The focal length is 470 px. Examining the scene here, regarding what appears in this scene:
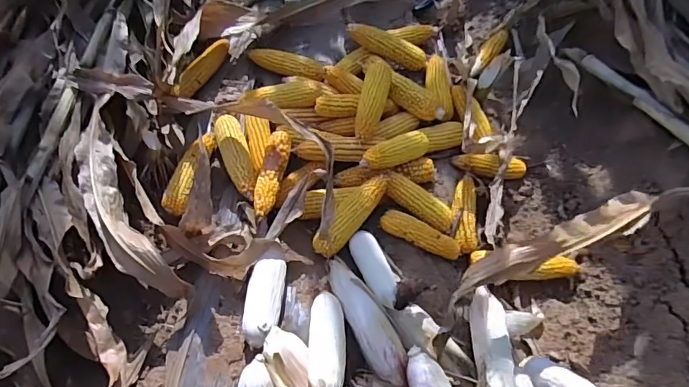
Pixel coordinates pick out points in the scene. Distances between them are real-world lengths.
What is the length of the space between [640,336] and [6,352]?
1.041 meters

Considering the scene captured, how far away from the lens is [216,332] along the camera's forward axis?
2.503 feet

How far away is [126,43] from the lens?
936mm

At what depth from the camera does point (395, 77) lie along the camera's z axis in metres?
0.996

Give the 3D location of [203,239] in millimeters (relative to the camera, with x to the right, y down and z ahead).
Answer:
(-257, 83, 816)

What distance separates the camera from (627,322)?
850 millimetres

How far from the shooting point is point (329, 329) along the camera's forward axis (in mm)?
715

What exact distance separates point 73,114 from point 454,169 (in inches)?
30.13

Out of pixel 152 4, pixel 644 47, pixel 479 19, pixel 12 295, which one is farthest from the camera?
pixel 479 19

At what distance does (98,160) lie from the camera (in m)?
0.796

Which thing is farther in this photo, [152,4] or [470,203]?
[152,4]

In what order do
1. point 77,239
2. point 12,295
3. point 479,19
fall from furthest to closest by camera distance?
point 479,19
point 77,239
point 12,295

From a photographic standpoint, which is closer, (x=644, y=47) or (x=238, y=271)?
(x=238, y=271)

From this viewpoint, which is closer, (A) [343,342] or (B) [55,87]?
(A) [343,342]

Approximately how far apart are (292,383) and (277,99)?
57.6cm

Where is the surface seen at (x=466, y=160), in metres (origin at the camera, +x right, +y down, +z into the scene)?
(0.245, -0.066, 0.997)

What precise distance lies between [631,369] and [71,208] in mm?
969

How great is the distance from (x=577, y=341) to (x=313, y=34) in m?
0.867

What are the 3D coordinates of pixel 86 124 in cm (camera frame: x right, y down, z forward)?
(-50.7, -13.4, 86.6)

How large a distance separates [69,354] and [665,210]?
1078 mm

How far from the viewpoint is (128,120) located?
2.921 ft

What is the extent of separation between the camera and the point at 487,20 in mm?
1219

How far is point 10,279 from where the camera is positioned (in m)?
0.674
